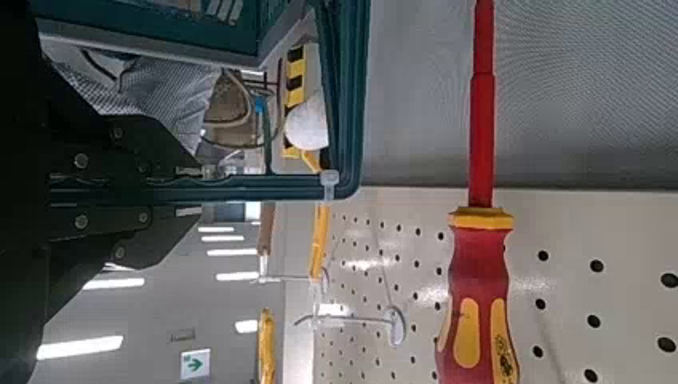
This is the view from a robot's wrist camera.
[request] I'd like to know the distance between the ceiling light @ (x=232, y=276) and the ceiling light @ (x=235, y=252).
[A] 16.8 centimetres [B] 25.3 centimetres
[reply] B
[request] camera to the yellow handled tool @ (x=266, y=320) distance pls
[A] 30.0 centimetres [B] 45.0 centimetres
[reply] B
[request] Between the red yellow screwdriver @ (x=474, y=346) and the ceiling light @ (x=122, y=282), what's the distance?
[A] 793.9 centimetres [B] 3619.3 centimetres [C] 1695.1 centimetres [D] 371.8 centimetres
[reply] D
